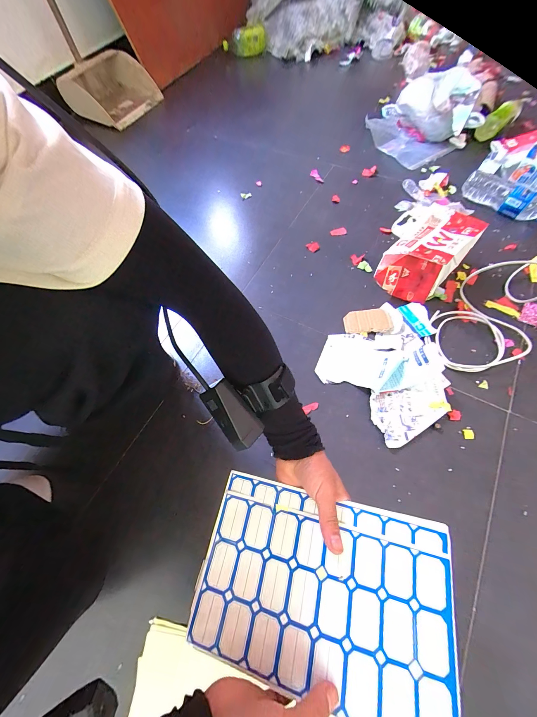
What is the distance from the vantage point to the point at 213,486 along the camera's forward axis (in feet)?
1.53

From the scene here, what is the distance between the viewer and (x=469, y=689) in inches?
13.32

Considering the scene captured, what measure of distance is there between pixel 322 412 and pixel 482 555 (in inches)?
12.17

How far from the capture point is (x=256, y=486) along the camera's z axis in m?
0.29

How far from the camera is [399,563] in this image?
247 mm

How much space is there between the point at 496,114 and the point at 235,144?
786 millimetres

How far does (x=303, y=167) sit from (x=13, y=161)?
0.95m

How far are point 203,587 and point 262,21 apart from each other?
1.89 meters

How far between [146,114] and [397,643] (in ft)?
5.45

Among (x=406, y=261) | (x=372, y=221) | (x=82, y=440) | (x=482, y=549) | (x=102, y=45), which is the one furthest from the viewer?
(x=102, y=45)

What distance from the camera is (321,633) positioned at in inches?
8.94

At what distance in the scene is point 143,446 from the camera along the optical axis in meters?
0.49

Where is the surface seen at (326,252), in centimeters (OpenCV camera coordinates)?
(15.5, -28.2, 68.6)

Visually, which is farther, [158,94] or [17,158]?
[158,94]

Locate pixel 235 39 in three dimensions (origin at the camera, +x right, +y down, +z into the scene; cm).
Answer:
(-15.1, -144.3, 116.5)

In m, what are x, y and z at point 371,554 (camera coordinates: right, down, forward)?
(0.102, 0.192, 0.252)

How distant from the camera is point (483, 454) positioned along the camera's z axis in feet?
1.46

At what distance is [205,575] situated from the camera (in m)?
0.26

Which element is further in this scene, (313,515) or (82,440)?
(82,440)

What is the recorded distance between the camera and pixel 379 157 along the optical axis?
823mm

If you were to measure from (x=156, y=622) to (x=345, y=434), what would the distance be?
0.41m

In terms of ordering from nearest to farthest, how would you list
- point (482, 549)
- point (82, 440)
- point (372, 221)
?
1. point (482, 549)
2. point (82, 440)
3. point (372, 221)

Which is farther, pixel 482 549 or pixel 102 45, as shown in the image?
pixel 102 45
